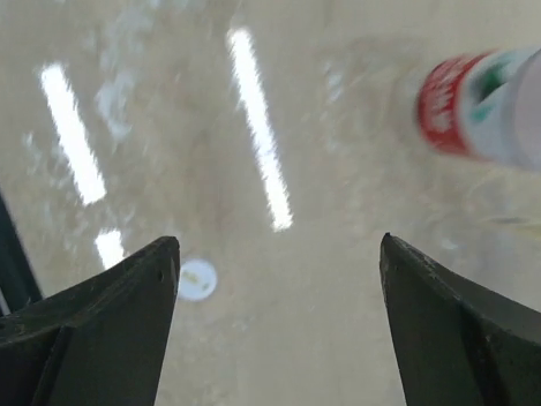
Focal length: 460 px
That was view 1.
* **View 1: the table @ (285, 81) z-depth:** 30.4 centimetres
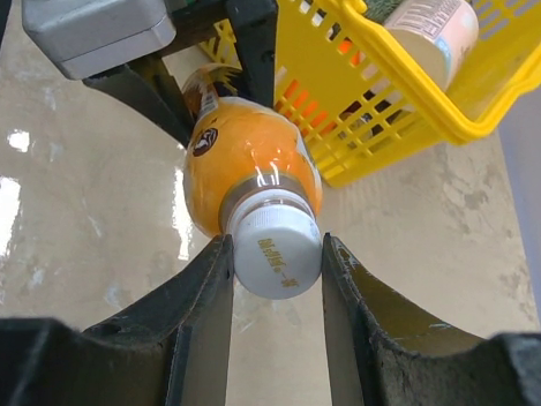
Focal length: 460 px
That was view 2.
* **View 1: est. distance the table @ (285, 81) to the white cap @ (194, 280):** 14.7 centimetres
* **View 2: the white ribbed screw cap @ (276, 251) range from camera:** 14.7 centimetres
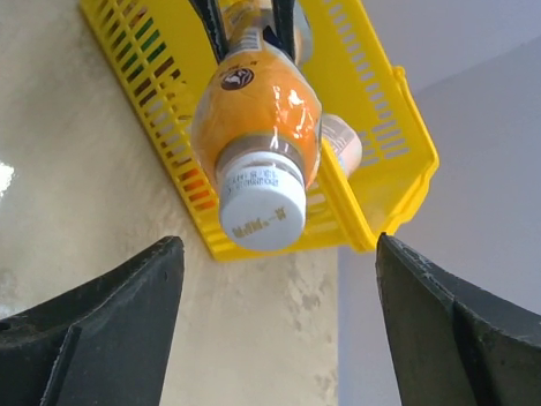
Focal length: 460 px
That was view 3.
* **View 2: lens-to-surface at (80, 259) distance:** 44.8 centimetres
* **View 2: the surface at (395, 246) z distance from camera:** 57.8 centimetres
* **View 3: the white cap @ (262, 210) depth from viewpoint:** 15.8 centimetres
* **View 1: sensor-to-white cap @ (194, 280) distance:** 30.8 centimetres
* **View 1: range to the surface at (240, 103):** 30.1 centimetres
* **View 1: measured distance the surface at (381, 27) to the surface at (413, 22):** 2.5 centimetres
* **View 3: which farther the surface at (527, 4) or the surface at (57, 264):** the surface at (527, 4)
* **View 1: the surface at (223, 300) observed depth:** 32.9 centimetres
